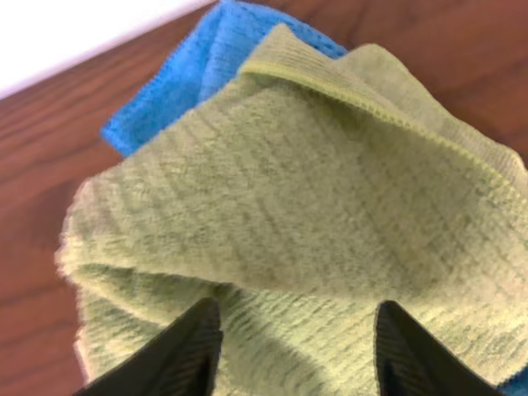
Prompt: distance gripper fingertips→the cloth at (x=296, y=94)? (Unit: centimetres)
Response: 8.9 cm.

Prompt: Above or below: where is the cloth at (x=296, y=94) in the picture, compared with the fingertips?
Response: Above.

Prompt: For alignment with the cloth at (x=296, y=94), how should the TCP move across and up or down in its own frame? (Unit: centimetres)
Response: Left 0.1 cm and up 4.9 cm.

